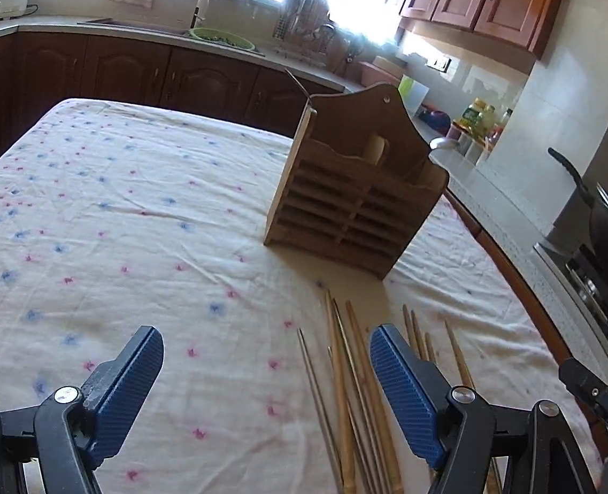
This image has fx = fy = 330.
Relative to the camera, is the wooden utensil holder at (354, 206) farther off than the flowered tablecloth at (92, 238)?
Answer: Yep
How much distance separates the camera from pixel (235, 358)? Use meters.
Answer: Roughly 0.215 m
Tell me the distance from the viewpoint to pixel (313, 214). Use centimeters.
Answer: Roughly 31.1 cm
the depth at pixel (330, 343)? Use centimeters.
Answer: Roughly 26.1 cm
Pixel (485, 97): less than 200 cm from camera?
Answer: Yep
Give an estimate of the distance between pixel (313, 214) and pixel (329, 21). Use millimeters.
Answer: Roughly 1555 mm
